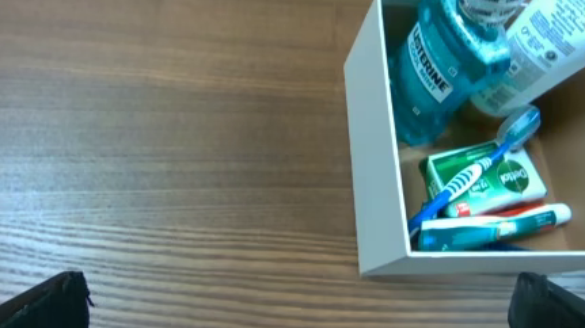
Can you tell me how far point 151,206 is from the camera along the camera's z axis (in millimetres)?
336

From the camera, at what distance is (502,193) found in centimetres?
34.1

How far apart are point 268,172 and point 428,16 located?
0.548ft

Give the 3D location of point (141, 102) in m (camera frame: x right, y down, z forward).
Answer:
(-0.124, -0.051, 0.363)

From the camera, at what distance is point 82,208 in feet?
1.080

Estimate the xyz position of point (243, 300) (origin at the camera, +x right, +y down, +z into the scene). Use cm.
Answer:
(-3.5, 9.7, 32.2)

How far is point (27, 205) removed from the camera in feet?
1.066

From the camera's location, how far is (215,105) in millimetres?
370

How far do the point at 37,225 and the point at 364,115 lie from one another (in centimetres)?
25.1

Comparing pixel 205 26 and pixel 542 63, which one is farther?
pixel 205 26

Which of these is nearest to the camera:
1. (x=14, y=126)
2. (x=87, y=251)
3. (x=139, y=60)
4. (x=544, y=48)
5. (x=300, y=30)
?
(x=544, y=48)

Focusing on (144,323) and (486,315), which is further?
(486,315)

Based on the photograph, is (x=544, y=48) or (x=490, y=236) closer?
(x=544, y=48)

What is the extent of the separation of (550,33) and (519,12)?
0.160 feet

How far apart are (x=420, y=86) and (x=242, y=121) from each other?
0.478 ft

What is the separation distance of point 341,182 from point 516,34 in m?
0.171

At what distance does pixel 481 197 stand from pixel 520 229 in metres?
0.037

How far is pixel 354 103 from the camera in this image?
358 millimetres

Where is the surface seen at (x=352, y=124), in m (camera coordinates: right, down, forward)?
(0.050, -0.034, 0.367)

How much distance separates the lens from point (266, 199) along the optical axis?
0.348 meters

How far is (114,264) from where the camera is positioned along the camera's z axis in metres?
0.319

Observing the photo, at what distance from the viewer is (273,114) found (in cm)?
37.3

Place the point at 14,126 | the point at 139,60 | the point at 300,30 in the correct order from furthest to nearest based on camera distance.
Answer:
the point at 300,30 > the point at 139,60 > the point at 14,126
